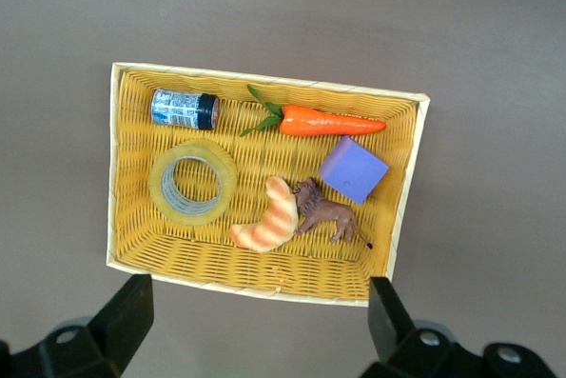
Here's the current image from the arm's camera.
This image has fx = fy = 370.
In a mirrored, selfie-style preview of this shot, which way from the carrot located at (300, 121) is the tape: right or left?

right

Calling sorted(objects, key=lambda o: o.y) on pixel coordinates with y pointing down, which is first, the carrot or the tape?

the carrot

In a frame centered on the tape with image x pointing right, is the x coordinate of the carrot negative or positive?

positive

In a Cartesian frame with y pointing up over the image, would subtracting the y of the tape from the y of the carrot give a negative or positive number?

positive

